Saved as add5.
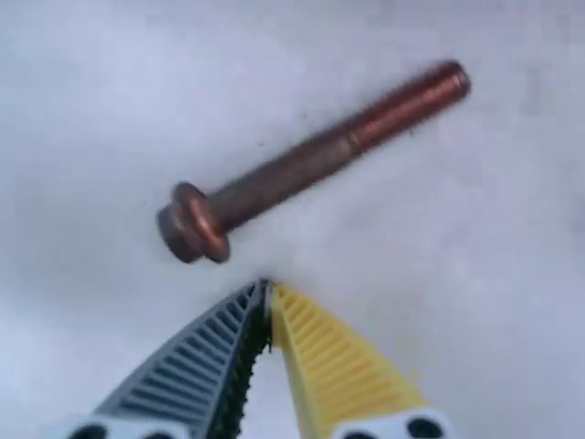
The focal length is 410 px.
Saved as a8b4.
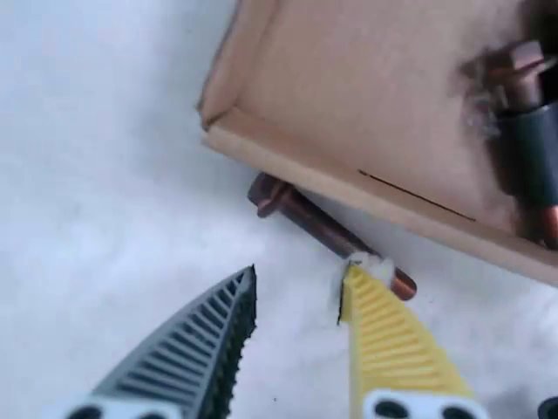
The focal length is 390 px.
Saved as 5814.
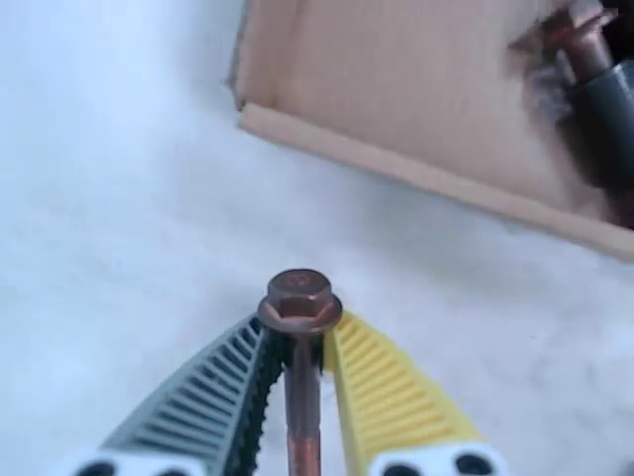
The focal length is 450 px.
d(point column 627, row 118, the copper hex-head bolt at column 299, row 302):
4.7 in
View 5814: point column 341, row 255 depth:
6.0 in
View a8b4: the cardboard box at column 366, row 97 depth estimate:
5.8 in
